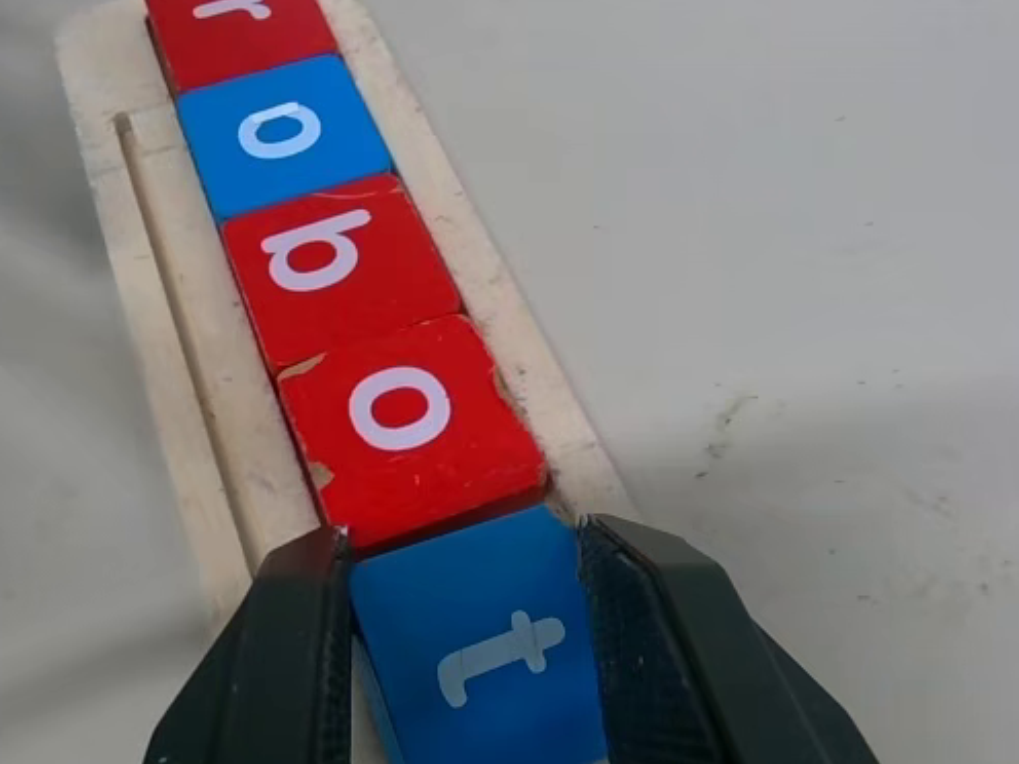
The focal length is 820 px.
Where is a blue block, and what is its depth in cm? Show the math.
Position in the image: (475, 660)
Opposite edges: (370, 702), (588, 636)
Size in the image = sqrt((588 - 370)**2 + (702 - 636)**2) = 228 px
True size ~ 2.7 cm
Depth = focal length * true size / size in the image = 820 * 2.7 / 228 = 9.7 cm
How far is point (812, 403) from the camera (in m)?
0.12
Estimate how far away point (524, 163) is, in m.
0.15
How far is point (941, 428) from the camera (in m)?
0.12
